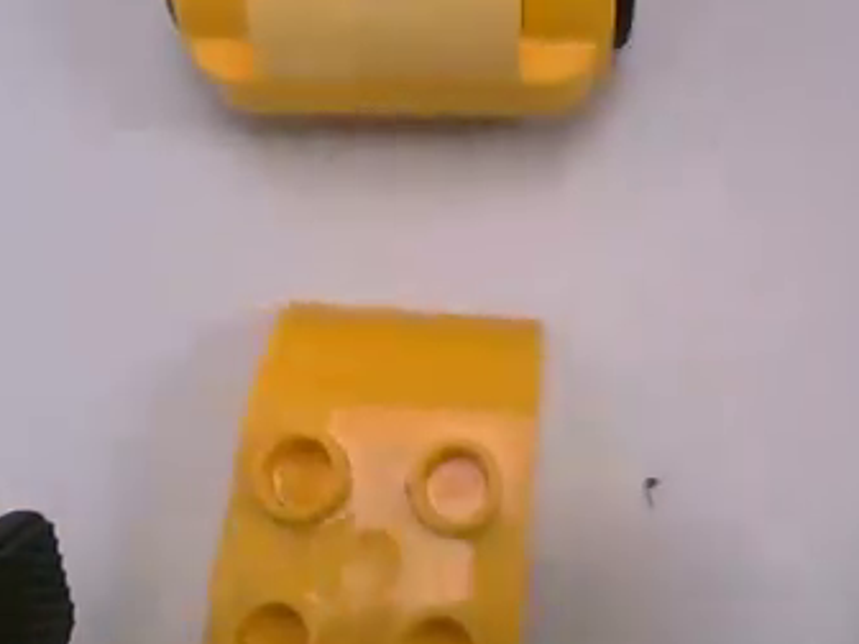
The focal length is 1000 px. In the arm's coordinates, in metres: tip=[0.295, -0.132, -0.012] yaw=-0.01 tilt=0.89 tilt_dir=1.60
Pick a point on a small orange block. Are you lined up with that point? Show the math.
Small orange block: at (369, 576)
Where the gripper would land if it went straight down: (549, 568)
Gap right in the picture ~ -0.018 m
Gap up in the picture ~ -0.001 m
Picture right, in the arm's axes = (cos(yaw), sin(yaw)) = (cos(-0.01), sin(-0.01)) = (1.000, -0.010)
Picture up, in the arm's axes = (-sin(yaw), cos(yaw)) = (0.010, 1.000)
Move = gap right * picture right + gap up * picture up = -0.018 * (1.000, -0.010) + (-0.001) * (0.010, 1.000) = (-0.018, -0.001) m
New position = tip + move = (0.295, -0.132) + (-0.018, -0.001) = (0.277, -0.133) m
Distance to move = sqrt((-0.018)**2 + (-0.001)**2) = 0.018 m
Lined up (within 0.02 m)? 0.018 < 0.02, so yes
